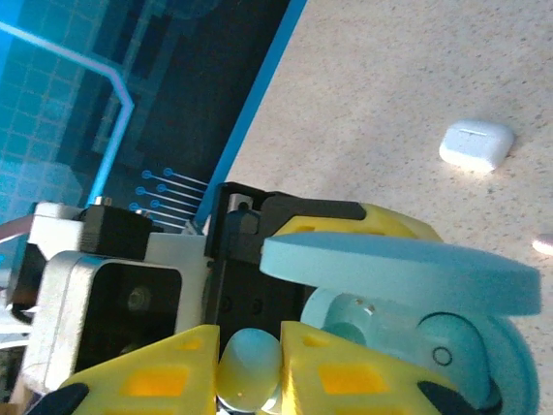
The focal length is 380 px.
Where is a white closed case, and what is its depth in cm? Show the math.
Location: (476, 144)
Endpoints: (444, 134), (507, 154)
Size in pixels = sqrt((507 - 444)^2 + (154 - 134)^2) = 66 px
True size: about 5.8 cm
Distance from the camera = focal length * true size / size in pixels = 380 * 5.8 / 66 = 33.4 cm
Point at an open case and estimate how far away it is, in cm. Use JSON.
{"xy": [416, 338], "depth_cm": 9.1}
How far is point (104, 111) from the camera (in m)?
0.684
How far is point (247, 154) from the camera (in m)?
0.711
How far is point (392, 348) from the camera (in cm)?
9.7
